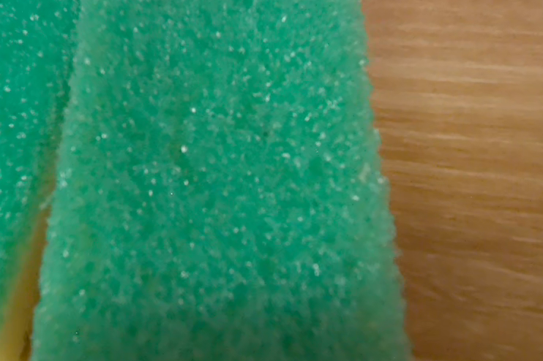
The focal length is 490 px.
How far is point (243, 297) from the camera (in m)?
0.087
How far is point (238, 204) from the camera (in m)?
0.097
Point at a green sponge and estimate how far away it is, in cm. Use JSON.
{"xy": [233, 191], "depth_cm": 9.8}
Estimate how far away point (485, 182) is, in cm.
12.3
